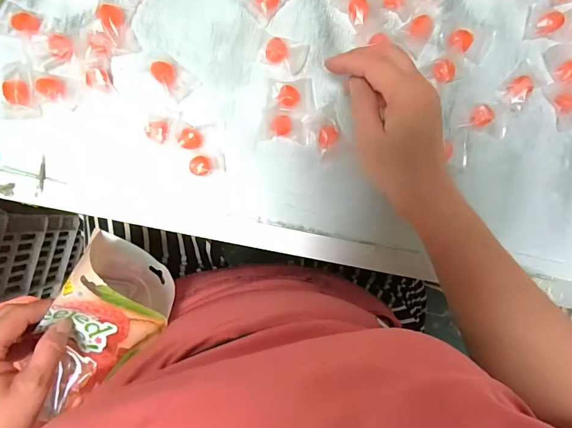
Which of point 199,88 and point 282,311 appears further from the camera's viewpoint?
point 199,88

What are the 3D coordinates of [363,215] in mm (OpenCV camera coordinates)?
(77, 1, 389)

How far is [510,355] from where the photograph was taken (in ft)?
0.96

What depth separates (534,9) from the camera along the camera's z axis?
1.310ft

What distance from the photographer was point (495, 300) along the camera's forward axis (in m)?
0.29

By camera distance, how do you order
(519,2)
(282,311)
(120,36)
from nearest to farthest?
(282,311) → (120,36) → (519,2)

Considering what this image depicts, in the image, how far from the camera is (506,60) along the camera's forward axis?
400 millimetres

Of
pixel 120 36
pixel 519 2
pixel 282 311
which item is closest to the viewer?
pixel 282 311

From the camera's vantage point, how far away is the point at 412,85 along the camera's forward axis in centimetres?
29.2

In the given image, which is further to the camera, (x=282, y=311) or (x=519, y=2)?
(x=519, y=2)

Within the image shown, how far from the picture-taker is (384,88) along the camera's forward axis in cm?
29.8

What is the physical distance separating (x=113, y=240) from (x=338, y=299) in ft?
0.72

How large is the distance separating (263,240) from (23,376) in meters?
0.22

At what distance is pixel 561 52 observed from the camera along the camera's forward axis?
0.40m

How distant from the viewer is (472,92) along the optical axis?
397 millimetres

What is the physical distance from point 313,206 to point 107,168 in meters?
0.20

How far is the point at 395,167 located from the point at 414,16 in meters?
0.19

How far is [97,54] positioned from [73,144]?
0.09m

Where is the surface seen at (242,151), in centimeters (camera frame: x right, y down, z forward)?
(-4.2, -6.1, 37.9)

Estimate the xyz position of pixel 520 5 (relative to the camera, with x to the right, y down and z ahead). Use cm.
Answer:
(23.7, -21.1, 40.1)

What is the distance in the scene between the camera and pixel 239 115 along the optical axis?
37.9 centimetres

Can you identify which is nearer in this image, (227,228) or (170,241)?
(227,228)

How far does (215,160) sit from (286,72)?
0.11 m
